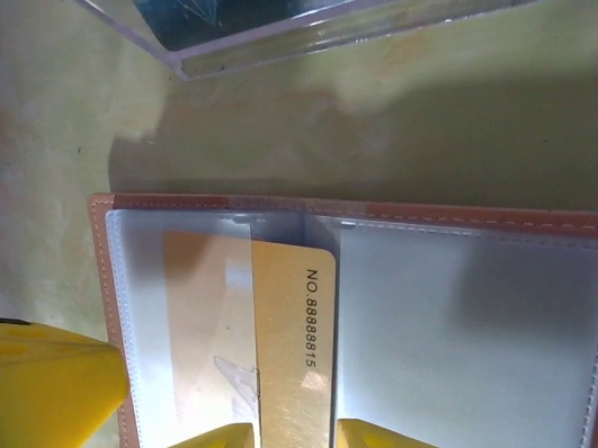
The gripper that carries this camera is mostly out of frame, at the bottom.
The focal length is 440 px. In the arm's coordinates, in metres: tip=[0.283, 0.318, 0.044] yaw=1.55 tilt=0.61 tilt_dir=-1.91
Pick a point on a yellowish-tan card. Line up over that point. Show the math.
Yellowish-tan card: at (295, 394)
Where the gripper would land: (332, 405)
Gap right in the picture ~ -0.010 m
Gap up in the picture ~ 0.000 m
Picture right, in the arm's axes = (cos(yaw), sin(yaw)) = (cos(1.55), sin(1.55)) = (0.021, 1.000)
Picture up, in the arm's axes = (-sin(yaw), cos(yaw)) = (-1.000, 0.021)
Move = gap right * picture right + gap up * picture up = -0.010 * (0.021, 1.000) + 0.000 * (-1.000, 0.021) = (0.000, -0.010) m
Goal = tip + move = (0.283, 0.318) + (0.000, -0.010) = (0.283, 0.308) m
Length of the move = sqrt(0.000**2 + (-0.010)**2) = 0.010 m
Lined up already (within 0.02 m)? 0.010 < 0.02, so yes
